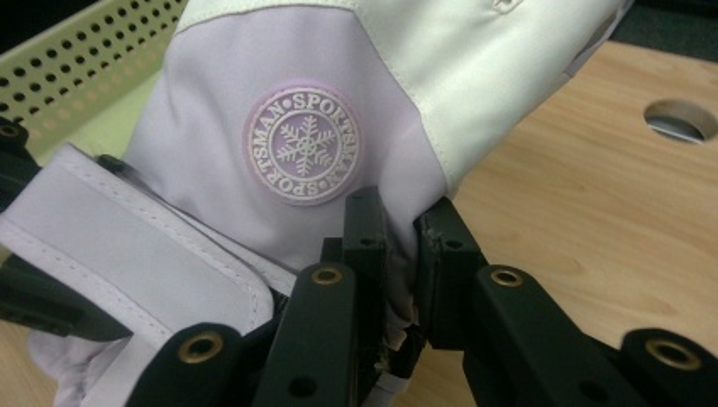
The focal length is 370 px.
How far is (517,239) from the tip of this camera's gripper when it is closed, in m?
0.170

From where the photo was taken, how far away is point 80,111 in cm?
36.3

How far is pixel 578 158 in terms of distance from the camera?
0.282 meters

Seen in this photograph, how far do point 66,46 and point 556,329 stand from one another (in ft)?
1.447

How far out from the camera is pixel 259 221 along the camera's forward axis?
0.095m

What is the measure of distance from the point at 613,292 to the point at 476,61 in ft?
0.664

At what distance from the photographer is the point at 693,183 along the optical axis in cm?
25.8

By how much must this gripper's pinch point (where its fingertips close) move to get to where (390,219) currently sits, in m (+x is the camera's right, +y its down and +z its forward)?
(-0.001, -0.002, -0.017)

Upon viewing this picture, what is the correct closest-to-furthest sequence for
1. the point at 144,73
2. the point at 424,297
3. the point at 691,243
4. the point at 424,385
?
the point at 424,297 < the point at 424,385 < the point at 691,243 < the point at 144,73

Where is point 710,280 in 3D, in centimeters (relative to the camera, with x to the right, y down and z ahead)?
(21.2, 4.7, 22.0)

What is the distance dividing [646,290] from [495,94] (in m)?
0.206

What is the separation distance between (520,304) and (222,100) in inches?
3.16

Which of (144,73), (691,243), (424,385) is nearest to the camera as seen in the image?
(424,385)

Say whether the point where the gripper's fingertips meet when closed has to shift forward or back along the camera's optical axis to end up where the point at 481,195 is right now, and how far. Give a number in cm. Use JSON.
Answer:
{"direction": "forward", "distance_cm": 16.0}

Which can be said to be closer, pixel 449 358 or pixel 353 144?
pixel 353 144

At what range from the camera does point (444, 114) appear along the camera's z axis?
0.302ft

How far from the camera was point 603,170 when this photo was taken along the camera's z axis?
0.273 meters

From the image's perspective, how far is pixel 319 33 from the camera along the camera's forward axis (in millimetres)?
87

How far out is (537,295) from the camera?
0.213 ft

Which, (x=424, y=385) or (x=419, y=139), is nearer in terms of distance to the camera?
(x=419, y=139)

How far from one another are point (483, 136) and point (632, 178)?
0.242 m

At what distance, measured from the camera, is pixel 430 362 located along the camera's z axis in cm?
21.3

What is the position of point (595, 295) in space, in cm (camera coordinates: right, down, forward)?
(14.4, 5.7, 22.3)

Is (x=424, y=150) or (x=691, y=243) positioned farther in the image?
(x=691, y=243)

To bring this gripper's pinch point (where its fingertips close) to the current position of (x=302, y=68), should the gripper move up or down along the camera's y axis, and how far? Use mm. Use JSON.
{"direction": "up", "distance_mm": 39}

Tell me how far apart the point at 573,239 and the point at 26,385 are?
357 millimetres

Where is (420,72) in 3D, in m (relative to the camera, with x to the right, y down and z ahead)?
(0.016, -0.033, 0.092)
